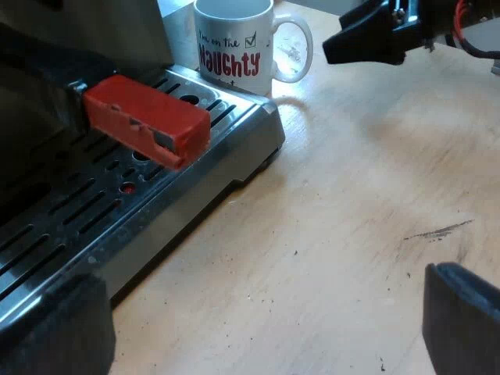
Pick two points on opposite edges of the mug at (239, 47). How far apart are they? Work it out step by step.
Physical size ≈ 11.9 cm
Endpoints: (198, 47), (312, 47)
Size in the image = 312 − 198 = 114 px
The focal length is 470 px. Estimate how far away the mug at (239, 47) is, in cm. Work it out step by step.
Distance = focal length × physical size ÷ size in the image = 470 × 11.9 ÷ 114 = 49.1 cm
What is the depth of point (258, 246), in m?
0.375
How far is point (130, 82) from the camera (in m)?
0.187
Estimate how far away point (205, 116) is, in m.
0.173
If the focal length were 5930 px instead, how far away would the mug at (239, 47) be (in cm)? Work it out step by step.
Distance = focal length × physical size ÷ size in the image = 5930 × 11.9 ÷ 114 = 619.0 cm
